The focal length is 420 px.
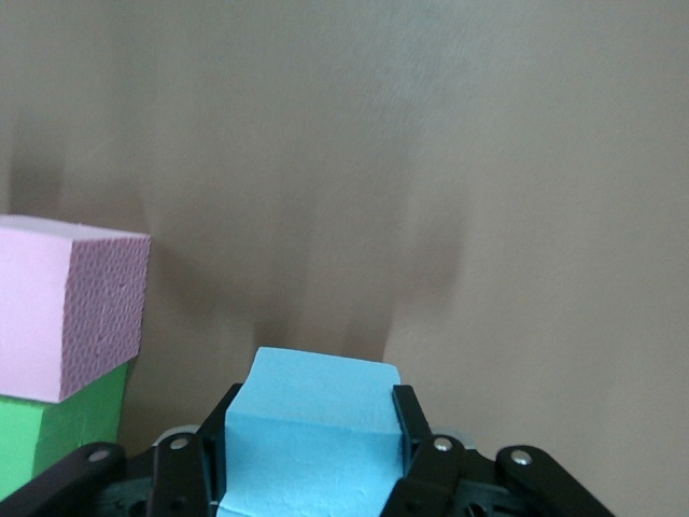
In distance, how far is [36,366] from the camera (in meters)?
0.15

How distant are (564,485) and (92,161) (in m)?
0.23

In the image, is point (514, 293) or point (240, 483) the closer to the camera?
point (240, 483)

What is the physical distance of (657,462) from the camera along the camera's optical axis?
0.695 ft

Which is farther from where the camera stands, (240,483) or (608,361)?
(608,361)

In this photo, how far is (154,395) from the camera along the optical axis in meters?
0.21

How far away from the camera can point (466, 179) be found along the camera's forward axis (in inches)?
7.91

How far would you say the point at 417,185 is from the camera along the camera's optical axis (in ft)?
0.66

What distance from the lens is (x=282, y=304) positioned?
0.672ft

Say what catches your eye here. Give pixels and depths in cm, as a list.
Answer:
- light blue cube [311,430]: 12.3 cm

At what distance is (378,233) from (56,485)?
150 mm

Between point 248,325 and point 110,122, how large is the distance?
11.8cm

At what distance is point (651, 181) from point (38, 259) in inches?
10.43

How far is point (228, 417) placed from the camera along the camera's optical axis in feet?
0.41

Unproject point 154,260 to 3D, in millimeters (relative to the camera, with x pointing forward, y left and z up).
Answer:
(203, 95, 1)

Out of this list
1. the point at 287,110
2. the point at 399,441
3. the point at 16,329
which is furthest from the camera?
the point at 287,110

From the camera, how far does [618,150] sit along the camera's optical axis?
7.88 inches

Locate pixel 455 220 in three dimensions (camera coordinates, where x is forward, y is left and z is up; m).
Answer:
(0.202, -0.052, 0.021)
